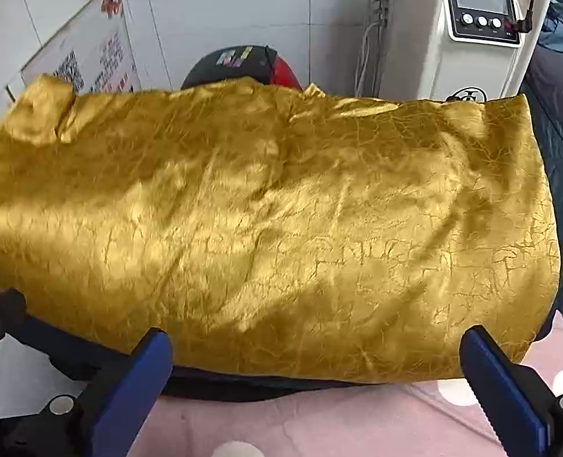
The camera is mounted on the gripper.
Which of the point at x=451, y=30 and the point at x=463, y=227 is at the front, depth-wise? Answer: the point at x=463, y=227
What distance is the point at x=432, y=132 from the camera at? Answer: about 25.7 cm
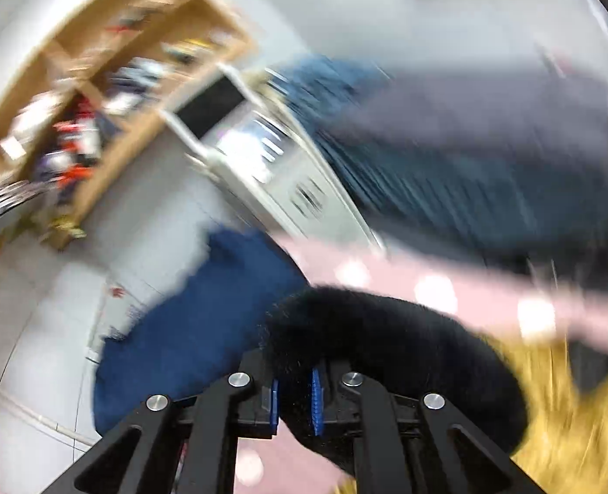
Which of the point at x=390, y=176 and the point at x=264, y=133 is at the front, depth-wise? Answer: the point at x=264, y=133
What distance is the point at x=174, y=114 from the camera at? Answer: about 89.4 cm
